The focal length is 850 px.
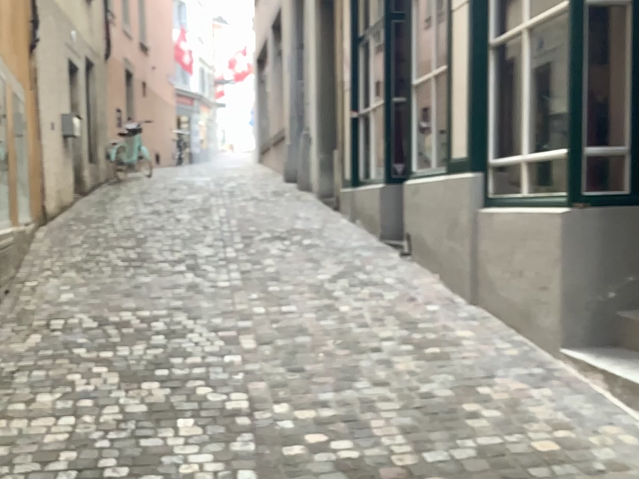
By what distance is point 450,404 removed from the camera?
148 inches

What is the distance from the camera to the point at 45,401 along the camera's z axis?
3861 millimetres

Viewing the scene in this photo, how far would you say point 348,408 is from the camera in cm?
374

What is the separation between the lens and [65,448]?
332 centimetres

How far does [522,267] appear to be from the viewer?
4.78 metres

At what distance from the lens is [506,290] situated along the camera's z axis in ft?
16.5

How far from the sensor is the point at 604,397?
382 centimetres

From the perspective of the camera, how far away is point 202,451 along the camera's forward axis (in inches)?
130
